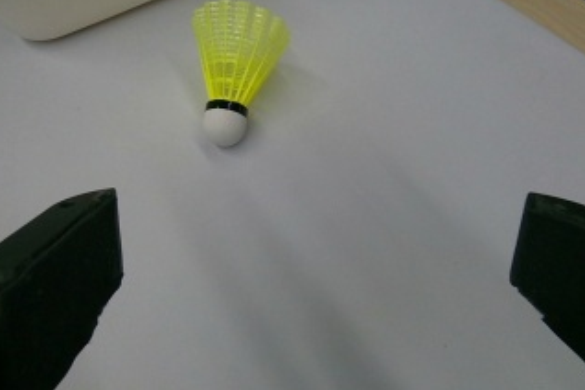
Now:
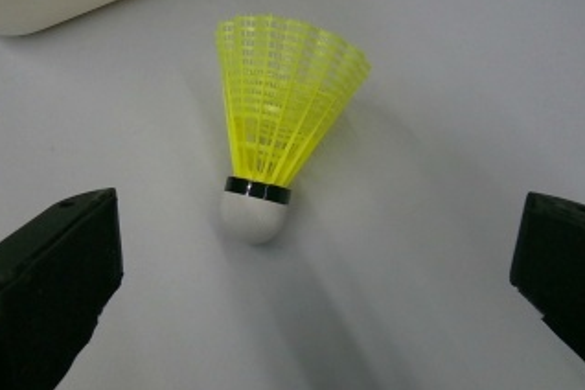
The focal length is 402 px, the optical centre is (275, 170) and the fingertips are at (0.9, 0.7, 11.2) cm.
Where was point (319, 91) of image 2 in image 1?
[259, 43]
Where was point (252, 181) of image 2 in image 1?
[222, 100]
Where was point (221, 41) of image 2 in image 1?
[197, 20]
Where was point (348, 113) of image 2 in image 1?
[281, 70]
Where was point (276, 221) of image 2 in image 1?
[240, 125]
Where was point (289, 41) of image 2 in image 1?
[239, 13]
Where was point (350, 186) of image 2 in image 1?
[287, 113]
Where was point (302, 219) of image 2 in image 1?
[257, 135]
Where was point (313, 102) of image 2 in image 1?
[256, 50]
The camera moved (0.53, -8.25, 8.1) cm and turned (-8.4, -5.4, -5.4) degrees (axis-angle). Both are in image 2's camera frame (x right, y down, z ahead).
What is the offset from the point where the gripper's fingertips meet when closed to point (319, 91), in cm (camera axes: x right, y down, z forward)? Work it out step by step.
Same point in image 1: (259, 43)
Lens distortion: small
With the camera's turn undone = (259, 43) rotated by (8.4, 5.4, 5.4) degrees = (313, -25)
Parallax in y = -25 - 91 = -116 px
Pixels from centre = -25 - 170 = -195 px
Depth = (focal length * move down - pixels from centre * move ahead) / parallax = (402 * (-8.25) - (-195) * 8.1) / (-116) = (-3316.5 - (-1579.5)) / (-116) = -1737 / (-116) = 15.0 cm
Right of the camera = (x - centre x) * depth / focal length = (319 - 275) * 15.0 / 402 = 1.6 cm
Down from the camera = (y - centre y) * depth / focal length = (91 - 170) * 15.0 / 402 = -2.9 cm
From the fingertips = (right, down, depth) - fingertips = (1.6, -2.9, 15.0) - (0.9, 0.7, 11.2) = (0.7, -3.6, 3.8) cm
Between the fingers? no
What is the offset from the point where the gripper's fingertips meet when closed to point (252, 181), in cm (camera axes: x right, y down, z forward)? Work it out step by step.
Same point in image 1: (222, 100)
Lens distortion: small
With the camera's turn undone = (222, 100) rotated by (8.4, 5.4, 5.4) degrees = (269, 35)
Parallax in y = 35 - 181 = -146 px
Pixels from centre = 35 - 170 = -135 px
Depth = (focal length * move down - pixels from centre * move ahead) / parallax = (402 * (-8.25) - (-135) * 8.1) / (-146) = (-3316.5 - (-1093.5)) / (-146) = -2223 / (-146) = 15.2 cm
Right of the camera = (x - centre x) * depth / focal length = (252 - 275) * 15.2 / 402 = -0.9 cm
Down from the camera = (y - centre y) * depth / focal length = (181 - 170) * 15.2 / 402 = 0.4 cm
From the fingertips = (right, down, depth) - fingertips = (-0.9, 0.4, 15.2) - (0.9, 0.7, 11.2) = (-1.8, -0.3, 4.0) cm
Between the fingers? no
